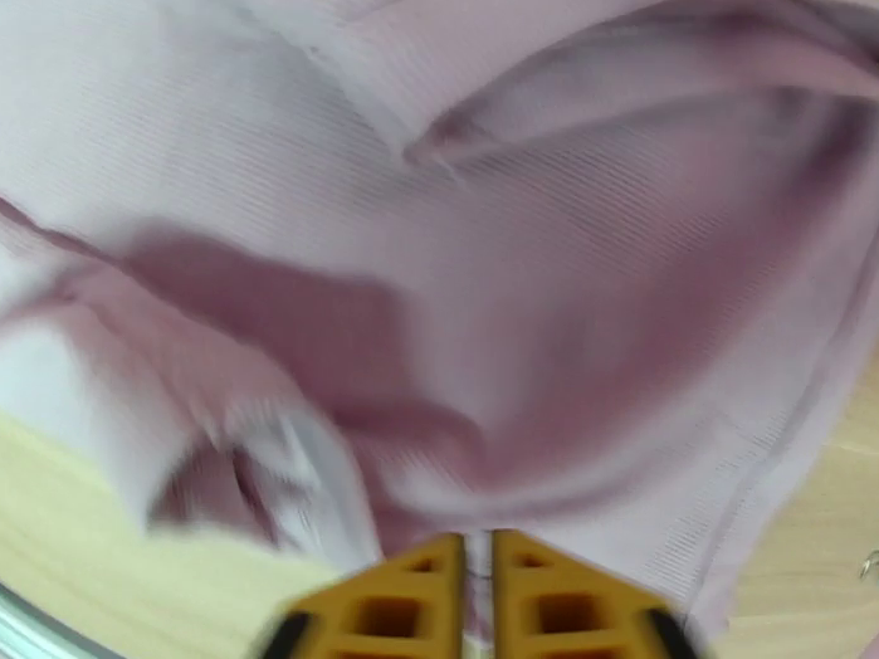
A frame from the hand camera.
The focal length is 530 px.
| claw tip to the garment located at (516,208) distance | 7.7 cm |
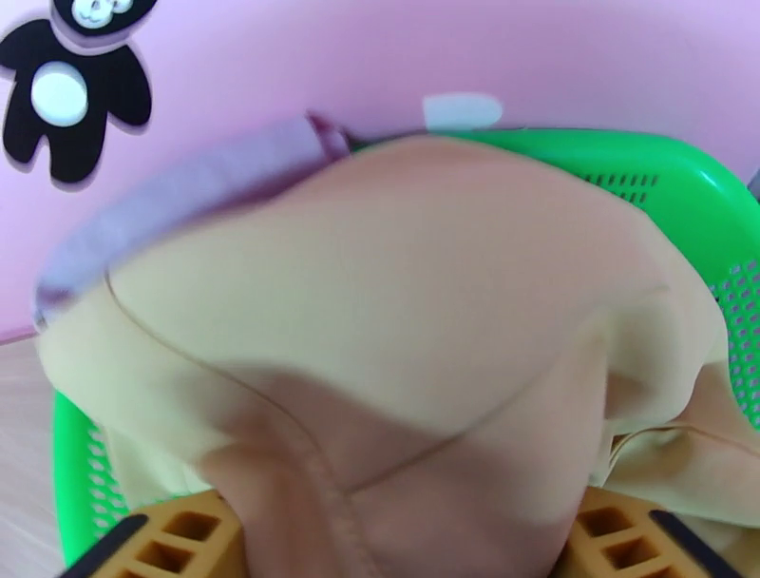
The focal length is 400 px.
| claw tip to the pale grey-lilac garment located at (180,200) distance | 13.1 cm |
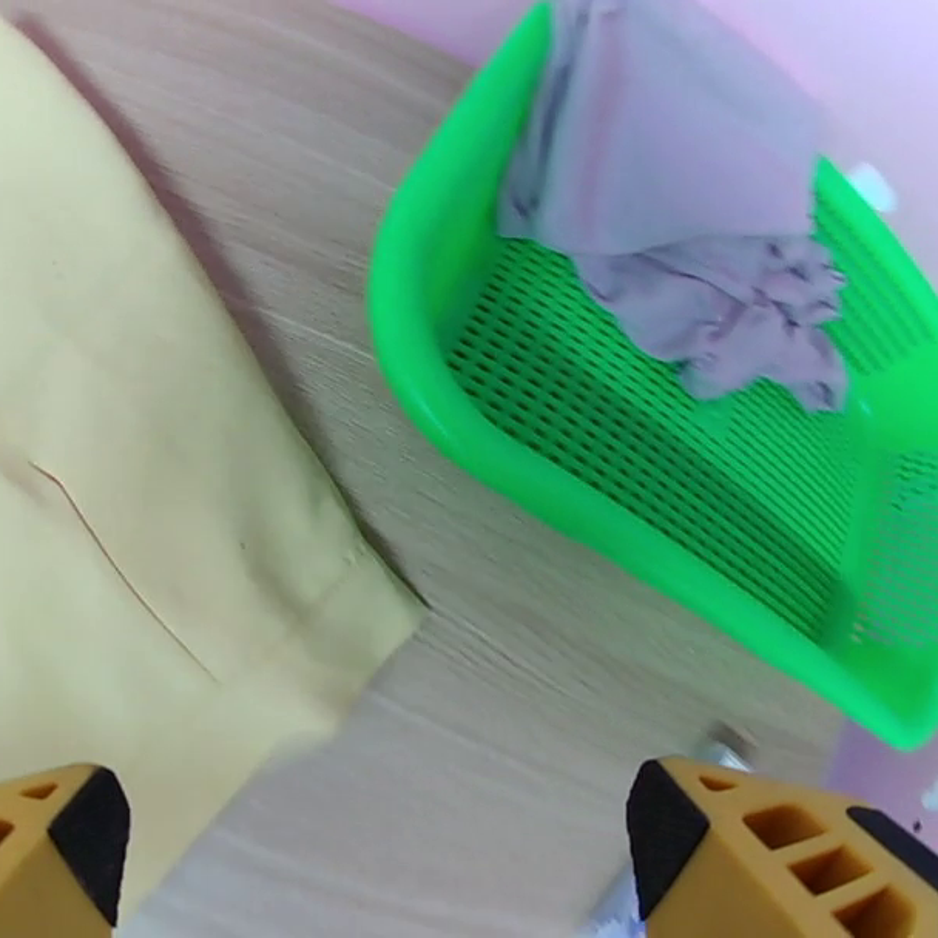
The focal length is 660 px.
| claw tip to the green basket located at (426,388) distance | 11.4 cm |
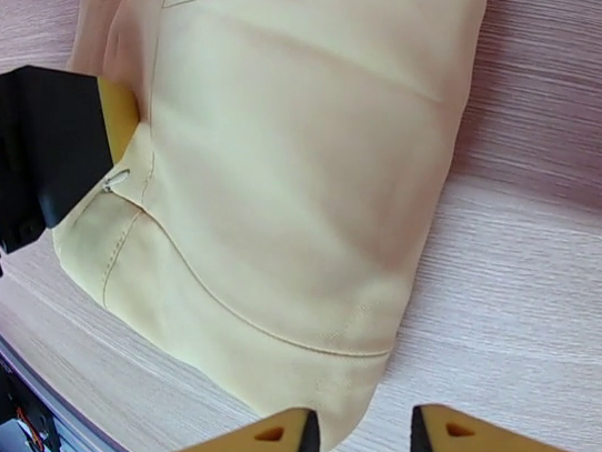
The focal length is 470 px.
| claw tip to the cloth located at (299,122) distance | 9.1 cm |
